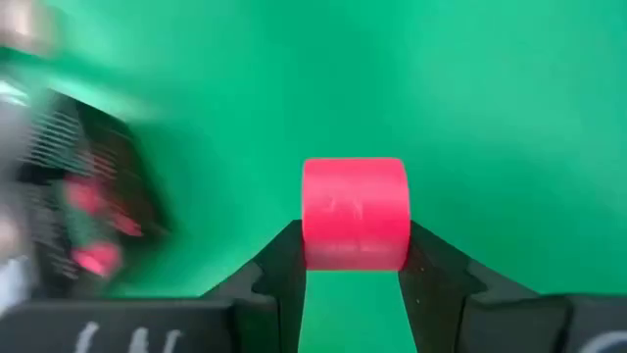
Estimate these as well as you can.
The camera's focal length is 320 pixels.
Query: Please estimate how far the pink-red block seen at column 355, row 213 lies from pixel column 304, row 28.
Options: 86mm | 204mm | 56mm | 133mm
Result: 133mm
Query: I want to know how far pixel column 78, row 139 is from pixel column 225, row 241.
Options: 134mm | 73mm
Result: 134mm
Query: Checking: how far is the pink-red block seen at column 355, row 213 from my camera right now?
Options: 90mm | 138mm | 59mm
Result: 90mm
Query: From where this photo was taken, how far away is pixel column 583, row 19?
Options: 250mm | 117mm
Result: 117mm
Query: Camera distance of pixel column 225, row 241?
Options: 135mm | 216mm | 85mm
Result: 216mm
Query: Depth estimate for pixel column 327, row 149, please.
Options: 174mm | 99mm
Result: 174mm
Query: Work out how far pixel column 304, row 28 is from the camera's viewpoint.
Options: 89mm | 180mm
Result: 180mm
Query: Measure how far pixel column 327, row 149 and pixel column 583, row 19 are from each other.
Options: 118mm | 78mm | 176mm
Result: 118mm
